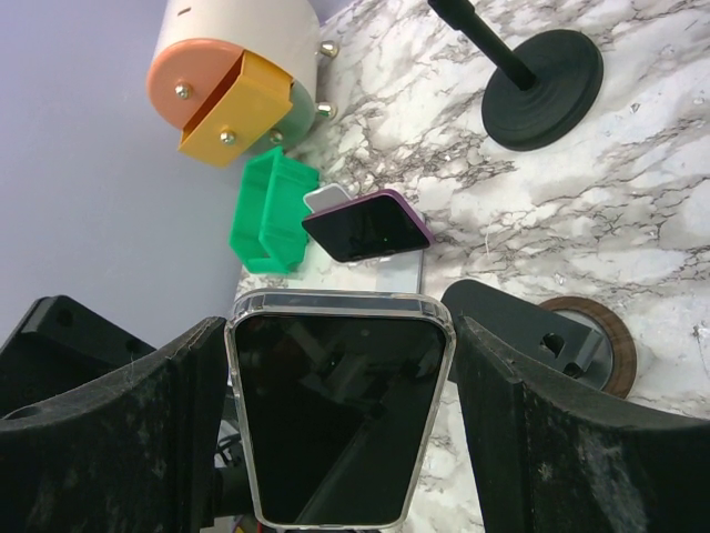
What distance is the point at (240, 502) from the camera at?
579 mm.
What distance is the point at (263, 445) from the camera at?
167 mm.
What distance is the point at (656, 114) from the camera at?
324 mm.
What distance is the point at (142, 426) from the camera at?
84 mm.
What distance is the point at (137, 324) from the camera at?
769 mm.
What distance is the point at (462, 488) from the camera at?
380 mm.
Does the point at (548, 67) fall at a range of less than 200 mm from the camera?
No.
